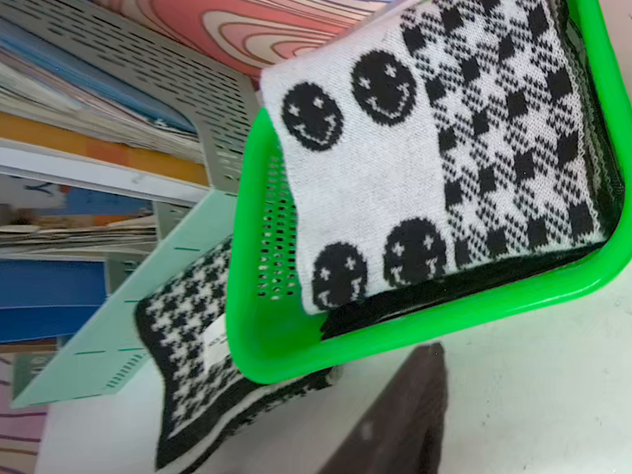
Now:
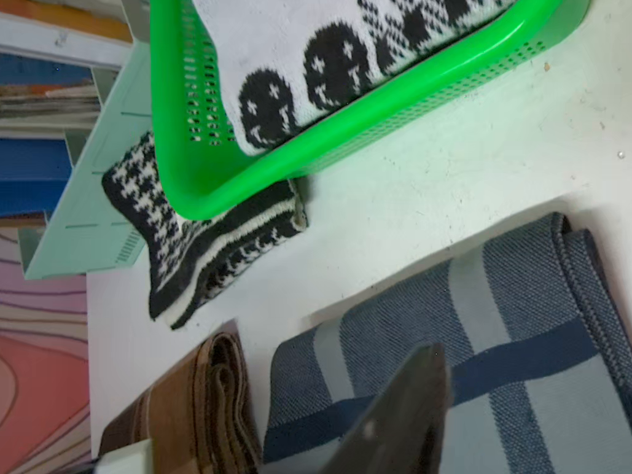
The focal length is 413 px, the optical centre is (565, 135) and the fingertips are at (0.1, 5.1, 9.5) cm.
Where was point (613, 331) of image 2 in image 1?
out of view
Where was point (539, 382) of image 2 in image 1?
out of view
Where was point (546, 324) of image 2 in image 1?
out of view
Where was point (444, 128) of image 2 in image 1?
[508, 323]
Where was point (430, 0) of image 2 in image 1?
[514, 226]
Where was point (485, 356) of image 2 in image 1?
out of view
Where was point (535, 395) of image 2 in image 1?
out of view
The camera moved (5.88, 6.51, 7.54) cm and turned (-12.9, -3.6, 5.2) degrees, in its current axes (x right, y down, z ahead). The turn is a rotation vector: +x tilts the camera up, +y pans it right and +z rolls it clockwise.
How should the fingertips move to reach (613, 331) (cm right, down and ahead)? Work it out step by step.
Match in image 1: out of view, so can't triangulate
Estimated depth ≈ 23.5 cm
Right of the camera ≈ 2.8 cm
Down from the camera ≈ 10.4 cm
From the fingertips = (right, down, depth) - fingertips = (2.8, 10.4, 23.5) - (0.1, 5.1, 9.5) = (2.7, 5.3, 14.0) cm
Would closing now pinch that exact spot? no
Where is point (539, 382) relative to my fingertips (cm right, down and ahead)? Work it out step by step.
Match in image 1: out of view, so can't triangulate
Estimated depth ≈ 24.6 cm
Right of the camera ≈ -1.5 cm
Down from the camera ≈ 13.7 cm
From the fingertips = (right, down, depth) - fingertips = (-1.5, 13.7, 24.6) - (0.1, 5.1, 9.5) = (-1.6, 8.6, 15.1) cm
Would closing now pinch that exact spot? no
